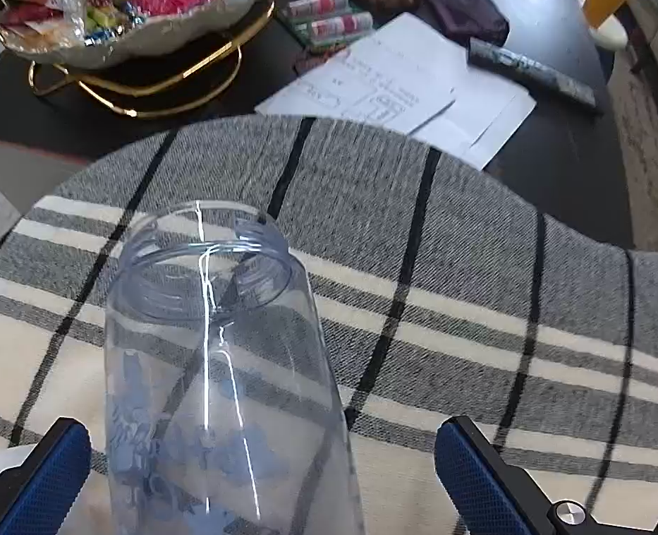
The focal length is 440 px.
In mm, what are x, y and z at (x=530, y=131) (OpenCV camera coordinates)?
(184, -122, 348)

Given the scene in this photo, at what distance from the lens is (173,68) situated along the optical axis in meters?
0.30

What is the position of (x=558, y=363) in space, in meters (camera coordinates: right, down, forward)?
(0.102, 0.039, 0.169)

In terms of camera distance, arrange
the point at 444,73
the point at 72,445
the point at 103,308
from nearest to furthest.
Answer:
1. the point at 72,445
2. the point at 103,308
3. the point at 444,73

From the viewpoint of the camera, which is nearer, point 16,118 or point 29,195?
point 16,118

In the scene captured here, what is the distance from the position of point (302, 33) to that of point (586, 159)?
0.935 ft

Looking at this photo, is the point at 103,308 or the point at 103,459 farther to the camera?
the point at 103,308

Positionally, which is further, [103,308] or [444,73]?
[444,73]

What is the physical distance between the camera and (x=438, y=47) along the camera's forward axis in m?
0.38

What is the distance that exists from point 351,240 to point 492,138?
0.732 ft

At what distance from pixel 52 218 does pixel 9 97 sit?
0.927 ft

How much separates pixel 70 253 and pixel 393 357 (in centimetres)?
14.5

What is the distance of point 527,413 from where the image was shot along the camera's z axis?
0.523ft

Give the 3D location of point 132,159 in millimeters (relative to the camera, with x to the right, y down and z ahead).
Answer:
(-93, -54, 192)

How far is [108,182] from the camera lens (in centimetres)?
18.5

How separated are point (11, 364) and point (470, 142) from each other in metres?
0.34

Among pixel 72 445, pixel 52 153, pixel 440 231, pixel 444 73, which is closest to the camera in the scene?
pixel 72 445

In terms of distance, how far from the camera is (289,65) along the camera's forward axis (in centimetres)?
35.1

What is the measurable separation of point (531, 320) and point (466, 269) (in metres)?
0.04

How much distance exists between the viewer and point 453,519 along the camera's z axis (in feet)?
0.46

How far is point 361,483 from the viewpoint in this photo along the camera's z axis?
144 mm

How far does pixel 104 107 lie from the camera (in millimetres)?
315

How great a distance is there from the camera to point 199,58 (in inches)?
12.07
